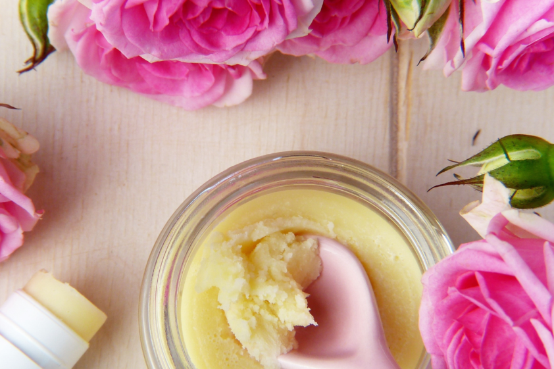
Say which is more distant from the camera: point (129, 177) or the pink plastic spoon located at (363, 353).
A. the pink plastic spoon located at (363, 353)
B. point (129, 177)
B
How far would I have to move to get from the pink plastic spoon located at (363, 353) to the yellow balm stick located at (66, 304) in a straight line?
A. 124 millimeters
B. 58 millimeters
B
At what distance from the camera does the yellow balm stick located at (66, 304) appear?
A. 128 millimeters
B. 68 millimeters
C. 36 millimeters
A
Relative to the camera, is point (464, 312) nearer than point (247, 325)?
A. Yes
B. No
A
